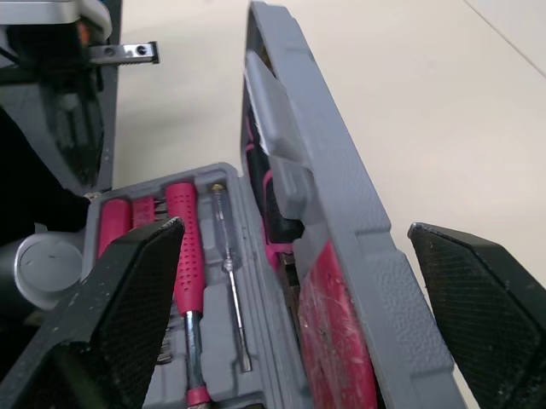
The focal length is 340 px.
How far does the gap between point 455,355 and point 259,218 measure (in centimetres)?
16.5

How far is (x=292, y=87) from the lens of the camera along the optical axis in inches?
4.90

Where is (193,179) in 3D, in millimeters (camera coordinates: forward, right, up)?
(267, -65, 23)

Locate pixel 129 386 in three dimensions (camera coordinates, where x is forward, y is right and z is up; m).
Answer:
(0.064, -0.028, -0.035)

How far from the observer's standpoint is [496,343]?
0.210 ft

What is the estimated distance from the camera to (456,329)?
75 millimetres

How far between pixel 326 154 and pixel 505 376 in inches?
2.78

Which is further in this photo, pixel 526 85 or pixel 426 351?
pixel 526 85

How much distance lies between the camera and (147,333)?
72 millimetres

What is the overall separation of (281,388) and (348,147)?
140 mm

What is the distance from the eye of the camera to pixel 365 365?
7.7 centimetres

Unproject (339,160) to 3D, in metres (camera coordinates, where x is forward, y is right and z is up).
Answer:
(0.105, 0.020, 0.015)

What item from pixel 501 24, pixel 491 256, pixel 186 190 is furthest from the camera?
pixel 501 24

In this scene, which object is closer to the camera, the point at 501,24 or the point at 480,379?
the point at 480,379

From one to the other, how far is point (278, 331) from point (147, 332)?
5.29 inches

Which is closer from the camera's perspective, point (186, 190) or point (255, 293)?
point (255, 293)

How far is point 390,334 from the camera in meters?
0.077

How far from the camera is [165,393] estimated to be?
0.191 meters

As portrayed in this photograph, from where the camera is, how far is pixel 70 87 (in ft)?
0.688

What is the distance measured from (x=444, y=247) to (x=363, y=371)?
0.035 meters

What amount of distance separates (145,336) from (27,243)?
0.237 metres

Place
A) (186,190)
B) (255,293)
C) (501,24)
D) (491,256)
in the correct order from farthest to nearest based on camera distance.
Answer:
1. (501,24)
2. (186,190)
3. (255,293)
4. (491,256)

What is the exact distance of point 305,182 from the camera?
117 mm
